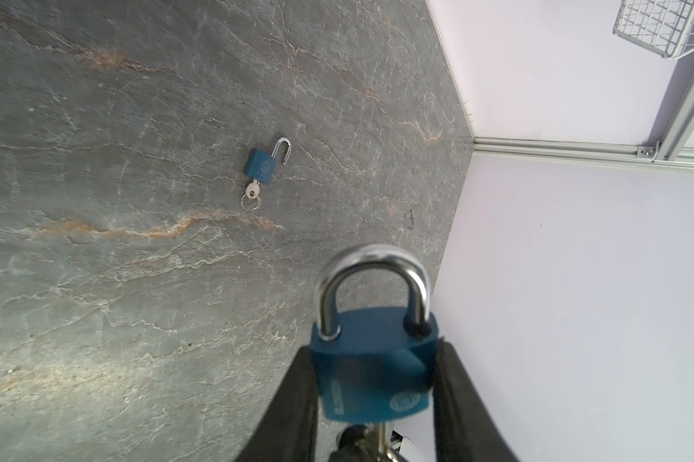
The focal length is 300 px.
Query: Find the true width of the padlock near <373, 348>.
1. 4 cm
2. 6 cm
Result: 1.
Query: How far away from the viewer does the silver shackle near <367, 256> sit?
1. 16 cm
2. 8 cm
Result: 2.
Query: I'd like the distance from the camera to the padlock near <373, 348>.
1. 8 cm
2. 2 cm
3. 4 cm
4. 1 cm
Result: 1.
